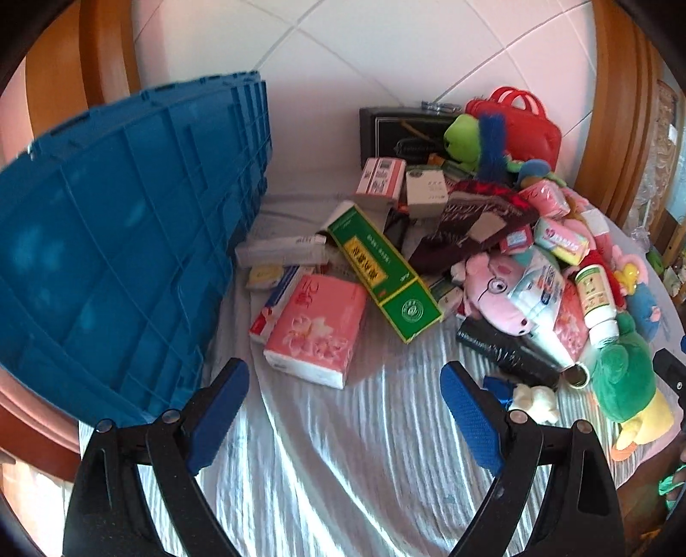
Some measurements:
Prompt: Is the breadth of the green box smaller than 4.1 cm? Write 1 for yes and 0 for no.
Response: 0

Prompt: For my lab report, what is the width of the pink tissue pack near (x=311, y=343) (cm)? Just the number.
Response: 8.6

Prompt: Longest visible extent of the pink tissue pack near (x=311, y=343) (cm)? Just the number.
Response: 12.3

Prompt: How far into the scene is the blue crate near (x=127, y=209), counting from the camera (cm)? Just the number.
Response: 12.2

